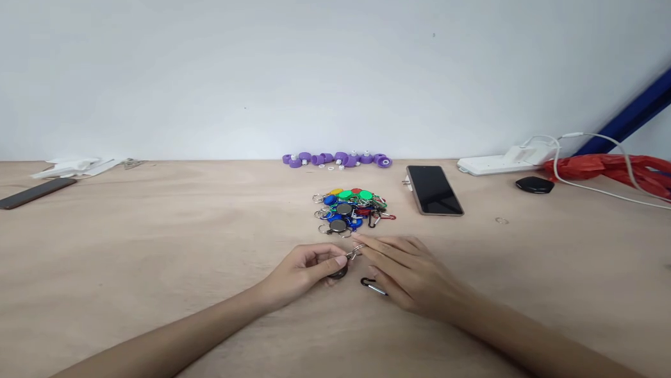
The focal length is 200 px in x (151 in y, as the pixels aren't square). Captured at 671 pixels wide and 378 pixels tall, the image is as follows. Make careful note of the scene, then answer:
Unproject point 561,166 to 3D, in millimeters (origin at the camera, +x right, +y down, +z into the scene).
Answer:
(500, -68, 494)

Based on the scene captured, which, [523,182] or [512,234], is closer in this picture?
[512,234]

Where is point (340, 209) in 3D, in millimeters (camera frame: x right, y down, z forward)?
(8, 51, 381)

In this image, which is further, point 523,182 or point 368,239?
point 523,182

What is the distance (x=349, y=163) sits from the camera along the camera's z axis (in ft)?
1.847

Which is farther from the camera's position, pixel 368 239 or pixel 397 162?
pixel 397 162

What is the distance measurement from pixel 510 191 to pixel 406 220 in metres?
0.276

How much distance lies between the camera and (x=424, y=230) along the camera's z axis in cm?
38.4

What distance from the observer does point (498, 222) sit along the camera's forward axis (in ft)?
1.340

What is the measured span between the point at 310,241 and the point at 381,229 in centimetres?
13.1

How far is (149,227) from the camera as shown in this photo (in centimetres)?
36.6

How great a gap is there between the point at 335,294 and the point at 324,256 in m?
0.064

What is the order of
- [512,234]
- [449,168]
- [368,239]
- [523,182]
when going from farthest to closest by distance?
1. [449,168]
2. [523,182]
3. [512,234]
4. [368,239]

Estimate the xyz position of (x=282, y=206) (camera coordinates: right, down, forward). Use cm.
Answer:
(-11.7, 5.0, 42.6)

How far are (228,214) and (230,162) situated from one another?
328 millimetres

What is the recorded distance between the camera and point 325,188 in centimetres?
48.6

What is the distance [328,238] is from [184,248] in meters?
0.258

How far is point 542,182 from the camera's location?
1.616 feet

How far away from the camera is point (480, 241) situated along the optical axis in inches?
14.46

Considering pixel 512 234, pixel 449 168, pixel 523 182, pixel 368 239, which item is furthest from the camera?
pixel 449 168

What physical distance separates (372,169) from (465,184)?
8.88 inches

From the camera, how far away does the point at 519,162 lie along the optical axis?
0.563m

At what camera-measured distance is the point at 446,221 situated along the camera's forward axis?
0.404 m
